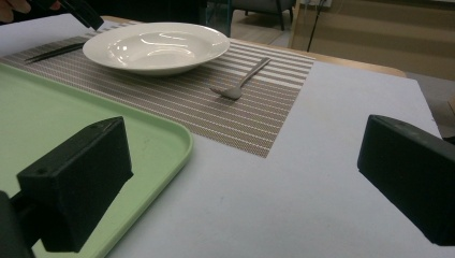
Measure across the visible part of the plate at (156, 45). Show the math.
Physical size ≈ 20.3 cm
Edges: (82, 48), (228, 48)
Apparent size = 228 − 82 = 146 px
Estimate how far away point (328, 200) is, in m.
0.181
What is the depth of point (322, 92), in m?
0.320
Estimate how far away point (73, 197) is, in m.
0.061
